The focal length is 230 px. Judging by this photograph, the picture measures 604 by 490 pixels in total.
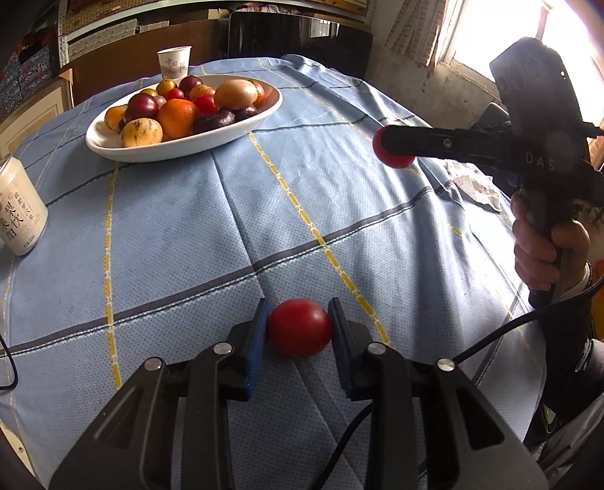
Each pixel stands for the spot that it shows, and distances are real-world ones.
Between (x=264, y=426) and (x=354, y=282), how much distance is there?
10.7 centimetres

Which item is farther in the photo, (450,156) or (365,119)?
(365,119)

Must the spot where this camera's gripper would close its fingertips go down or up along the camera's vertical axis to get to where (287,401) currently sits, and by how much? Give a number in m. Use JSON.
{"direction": "down", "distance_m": 0.045}

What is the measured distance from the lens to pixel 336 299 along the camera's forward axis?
11.8cm

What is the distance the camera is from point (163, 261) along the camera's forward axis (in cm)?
13.8

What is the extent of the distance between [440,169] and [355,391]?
310 mm

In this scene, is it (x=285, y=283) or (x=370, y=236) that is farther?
(x=370, y=236)

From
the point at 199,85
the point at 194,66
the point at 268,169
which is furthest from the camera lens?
the point at 194,66

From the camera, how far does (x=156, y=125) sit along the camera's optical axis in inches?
6.43

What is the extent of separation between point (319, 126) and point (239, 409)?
316mm

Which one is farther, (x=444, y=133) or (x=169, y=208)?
(x=169, y=208)

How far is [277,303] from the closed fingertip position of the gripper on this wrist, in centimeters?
1.3

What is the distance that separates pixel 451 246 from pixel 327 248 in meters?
0.127

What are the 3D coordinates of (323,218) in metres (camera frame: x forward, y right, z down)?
(0.184, 0.020, -0.024)

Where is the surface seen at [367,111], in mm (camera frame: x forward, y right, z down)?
(350, 122, -244)

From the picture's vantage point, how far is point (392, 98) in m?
1.279

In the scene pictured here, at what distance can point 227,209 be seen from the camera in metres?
0.171

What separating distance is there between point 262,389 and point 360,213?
0.156 m

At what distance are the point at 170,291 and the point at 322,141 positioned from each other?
229 millimetres

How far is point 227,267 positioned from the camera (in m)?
0.145

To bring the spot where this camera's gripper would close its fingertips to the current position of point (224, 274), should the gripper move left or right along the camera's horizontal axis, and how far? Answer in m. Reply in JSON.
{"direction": "left", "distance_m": 0.047}

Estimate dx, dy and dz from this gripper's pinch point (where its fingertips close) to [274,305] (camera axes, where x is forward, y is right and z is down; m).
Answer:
(0.004, -0.014, -0.001)

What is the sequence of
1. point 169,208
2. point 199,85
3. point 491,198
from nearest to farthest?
point 169,208 < point 199,85 < point 491,198

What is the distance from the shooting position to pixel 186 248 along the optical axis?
147mm

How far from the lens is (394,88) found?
4.000 feet

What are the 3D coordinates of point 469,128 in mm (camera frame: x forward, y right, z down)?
(959, 1006, -710)

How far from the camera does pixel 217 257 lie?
0.148 meters
